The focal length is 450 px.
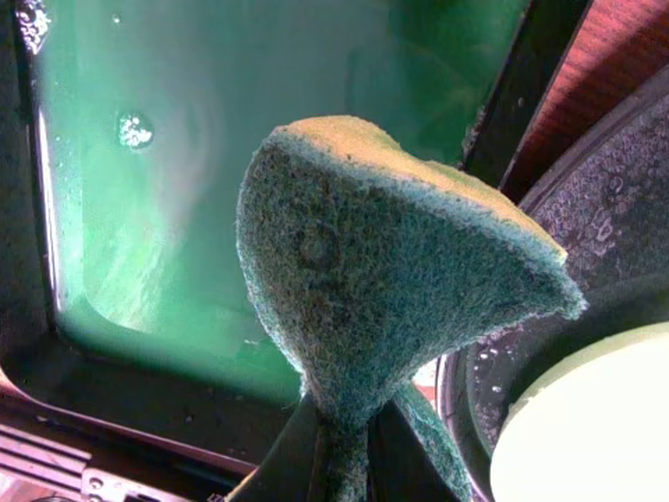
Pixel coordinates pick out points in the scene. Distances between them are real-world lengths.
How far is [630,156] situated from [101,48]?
0.207m

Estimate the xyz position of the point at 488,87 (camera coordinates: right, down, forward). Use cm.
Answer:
(5.6, -6.0, 16.3)

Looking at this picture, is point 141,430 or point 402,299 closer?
point 402,299

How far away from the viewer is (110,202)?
212 mm

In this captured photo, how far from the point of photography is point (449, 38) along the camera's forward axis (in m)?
0.157

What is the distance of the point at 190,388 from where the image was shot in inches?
10.31

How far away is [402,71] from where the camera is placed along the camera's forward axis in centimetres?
16.6

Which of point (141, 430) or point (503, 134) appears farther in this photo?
point (141, 430)

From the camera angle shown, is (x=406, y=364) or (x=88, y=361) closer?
(x=406, y=364)

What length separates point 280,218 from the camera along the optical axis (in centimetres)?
8.1

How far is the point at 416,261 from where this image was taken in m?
0.074

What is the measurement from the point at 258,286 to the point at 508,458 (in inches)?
8.58

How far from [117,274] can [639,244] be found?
242mm

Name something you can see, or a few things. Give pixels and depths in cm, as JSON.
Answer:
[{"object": "green rectangular tray", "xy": [247, 140], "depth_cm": 18.7}, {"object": "green sponge", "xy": [378, 265], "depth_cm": 7.5}]

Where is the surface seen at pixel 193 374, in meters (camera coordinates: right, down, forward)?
(-0.081, 0.071, 0.261)

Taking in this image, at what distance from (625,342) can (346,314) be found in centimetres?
18.1

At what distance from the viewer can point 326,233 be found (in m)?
0.076

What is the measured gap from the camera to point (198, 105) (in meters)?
0.183
